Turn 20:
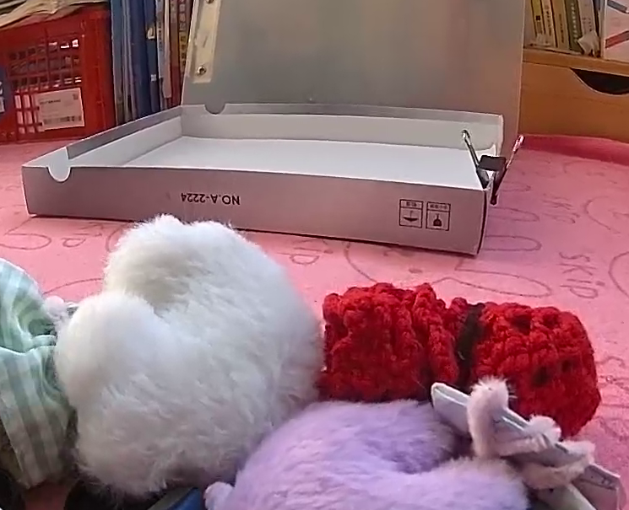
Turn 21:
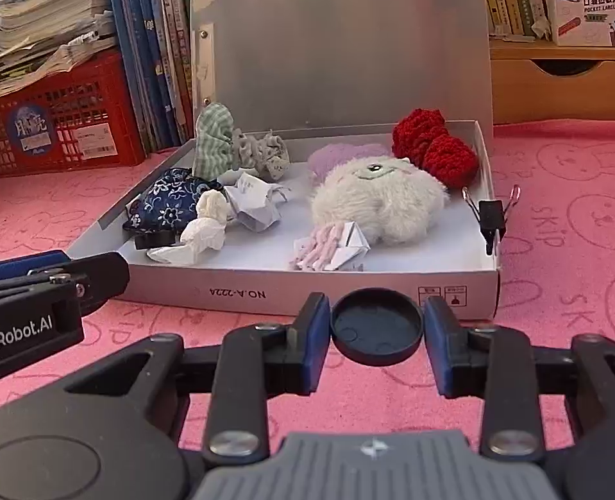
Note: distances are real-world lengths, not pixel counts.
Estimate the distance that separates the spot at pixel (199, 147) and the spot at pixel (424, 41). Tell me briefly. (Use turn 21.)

Just about 230 mm.

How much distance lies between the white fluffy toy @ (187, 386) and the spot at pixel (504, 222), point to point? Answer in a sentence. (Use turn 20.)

That's roughly 262 mm.

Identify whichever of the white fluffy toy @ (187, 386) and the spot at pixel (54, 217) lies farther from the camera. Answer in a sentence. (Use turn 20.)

The spot at pixel (54, 217) is further away.

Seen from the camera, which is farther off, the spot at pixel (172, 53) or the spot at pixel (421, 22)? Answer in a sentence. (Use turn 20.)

The spot at pixel (172, 53) is the more distant one.

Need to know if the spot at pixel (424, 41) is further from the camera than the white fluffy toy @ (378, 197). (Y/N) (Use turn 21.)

Y

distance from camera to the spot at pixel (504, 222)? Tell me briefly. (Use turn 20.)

Roughly 365 mm from the viewpoint.

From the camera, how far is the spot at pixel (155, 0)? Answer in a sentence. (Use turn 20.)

The spot at pixel (155, 0) sits about 593 mm away.

